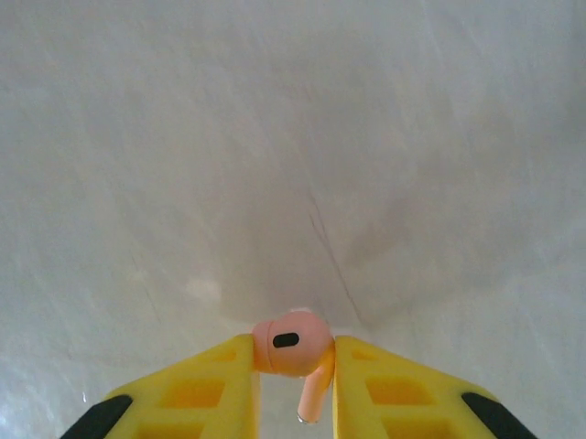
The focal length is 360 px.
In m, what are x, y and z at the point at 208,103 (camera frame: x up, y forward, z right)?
(0.027, 0.083, -0.019)

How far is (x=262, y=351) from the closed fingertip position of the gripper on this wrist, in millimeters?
11

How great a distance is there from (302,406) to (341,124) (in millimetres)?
76

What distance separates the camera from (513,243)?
9.0 centimetres

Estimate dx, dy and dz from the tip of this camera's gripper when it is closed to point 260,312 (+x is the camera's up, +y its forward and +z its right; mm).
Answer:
(9, 10, -10)

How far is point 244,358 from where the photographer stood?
77 millimetres

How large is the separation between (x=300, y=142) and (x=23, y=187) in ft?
0.242

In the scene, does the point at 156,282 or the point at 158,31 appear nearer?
the point at 158,31

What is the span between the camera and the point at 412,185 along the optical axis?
0.284ft

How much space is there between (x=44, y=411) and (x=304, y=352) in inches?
3.97

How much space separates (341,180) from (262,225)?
0.91 inches

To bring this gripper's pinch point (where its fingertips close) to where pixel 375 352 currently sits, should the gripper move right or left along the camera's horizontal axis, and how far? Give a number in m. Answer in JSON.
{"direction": "right", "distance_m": 0.018}

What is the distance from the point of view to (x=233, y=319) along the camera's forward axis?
4.09 inches

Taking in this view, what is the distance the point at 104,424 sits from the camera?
0.056 m

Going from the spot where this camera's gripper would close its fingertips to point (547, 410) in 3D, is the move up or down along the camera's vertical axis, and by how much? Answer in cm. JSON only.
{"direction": "down", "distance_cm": 2.2}

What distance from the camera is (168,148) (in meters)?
0.088

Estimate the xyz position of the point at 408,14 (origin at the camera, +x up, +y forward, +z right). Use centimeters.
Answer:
(4.3, 7.4, 2.5)

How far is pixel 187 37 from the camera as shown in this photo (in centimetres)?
7.9

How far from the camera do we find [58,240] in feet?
0.324

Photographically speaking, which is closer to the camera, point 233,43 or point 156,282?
point 233,43

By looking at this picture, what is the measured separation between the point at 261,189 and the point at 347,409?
52mm

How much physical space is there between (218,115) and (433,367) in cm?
9.2

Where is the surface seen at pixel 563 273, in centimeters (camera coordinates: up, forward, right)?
(-1.3, 9.2, 7.1)

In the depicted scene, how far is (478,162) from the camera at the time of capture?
0.084 m
